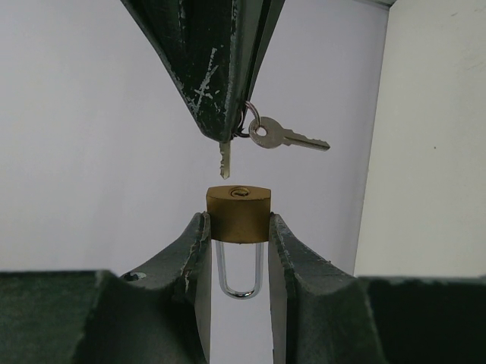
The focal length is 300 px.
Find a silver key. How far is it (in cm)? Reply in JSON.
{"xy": [225, 161], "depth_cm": 12.7}
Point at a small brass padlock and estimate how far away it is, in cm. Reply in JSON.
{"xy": [238, 214], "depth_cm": 13.2}
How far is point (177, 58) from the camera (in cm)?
11.0
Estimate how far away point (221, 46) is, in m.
0.100
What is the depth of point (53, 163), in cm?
60.0
